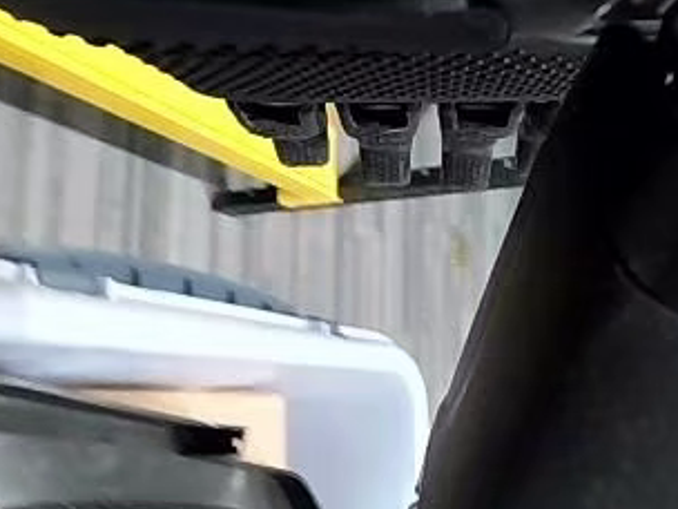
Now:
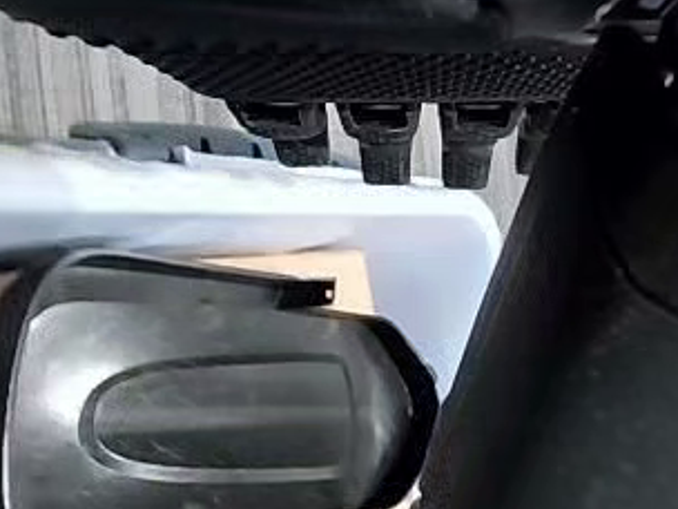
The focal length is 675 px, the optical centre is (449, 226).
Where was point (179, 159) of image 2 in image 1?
[101, 290]
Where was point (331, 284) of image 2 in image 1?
[240, 433]
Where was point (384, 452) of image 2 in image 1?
out of view
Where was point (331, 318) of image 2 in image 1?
[236, 468]
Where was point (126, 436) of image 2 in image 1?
out of view
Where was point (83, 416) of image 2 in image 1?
out of view
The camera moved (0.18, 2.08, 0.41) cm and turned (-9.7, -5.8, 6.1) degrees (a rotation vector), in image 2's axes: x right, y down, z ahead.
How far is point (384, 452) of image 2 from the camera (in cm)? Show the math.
Same point in image 1: out of view, so can't triangulate
Depth ≈ 38.2 cm
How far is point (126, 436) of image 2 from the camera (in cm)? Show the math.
Same point in image 1: out of view, so can't triangulate
Depth ≈ 28.8 cm
